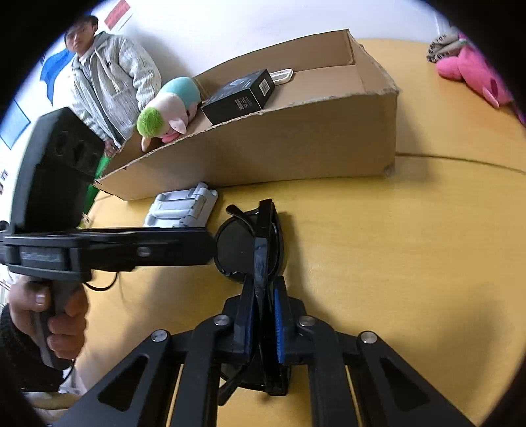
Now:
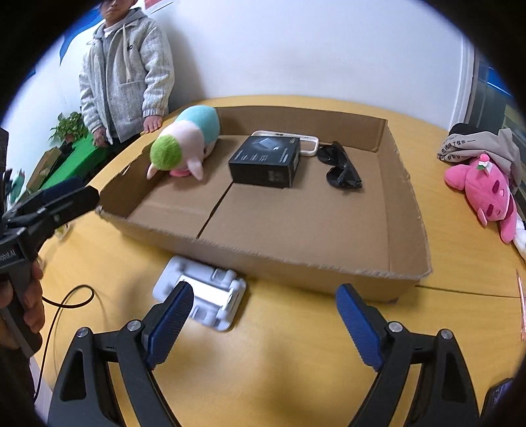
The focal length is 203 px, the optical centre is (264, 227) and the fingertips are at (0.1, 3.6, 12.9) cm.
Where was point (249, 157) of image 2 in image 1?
[218, 97]
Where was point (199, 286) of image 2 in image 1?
[171, 204]
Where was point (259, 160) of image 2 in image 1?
[225, 95]
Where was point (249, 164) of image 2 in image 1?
[216, 101]
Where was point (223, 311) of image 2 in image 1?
[188, 216]
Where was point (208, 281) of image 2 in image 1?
[181, 198]
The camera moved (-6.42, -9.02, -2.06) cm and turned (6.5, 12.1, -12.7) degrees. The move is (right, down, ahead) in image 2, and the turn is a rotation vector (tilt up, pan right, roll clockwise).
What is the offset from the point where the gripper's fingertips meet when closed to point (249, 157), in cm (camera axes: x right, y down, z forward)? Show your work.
In image 1: (218, 97)
Lens distortion: too large to triangulate
Depth: about 30.6 cm
Right of the camera: about -2.4 cm
Down from the camera: about -11.1 cm
Offset = (right, down, depth) - fingertips = (-2.4, -11.1, 30.6) - (0.1, 3.6, 12.9) = (-2.5, -14.7, 17.7) cm
If I closed now, would that point be between the fingertips? no
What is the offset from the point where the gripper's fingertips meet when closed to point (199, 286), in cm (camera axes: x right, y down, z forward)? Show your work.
In image 1: (171, 204)
Lens distortion: too large to triangulate
Depth: about 20.0 cm
Right of the camera: about -6.9 cm
Down from the camera: about 6.3 cm
Offset = (right, down, depth) - fingertips = (-6.9, 6.3, 20.0) - (0.1, 3.6, 12.9) = (-7.0, 2.7, 7.1) cm
If I closed now, would that point be between the fingertips? no
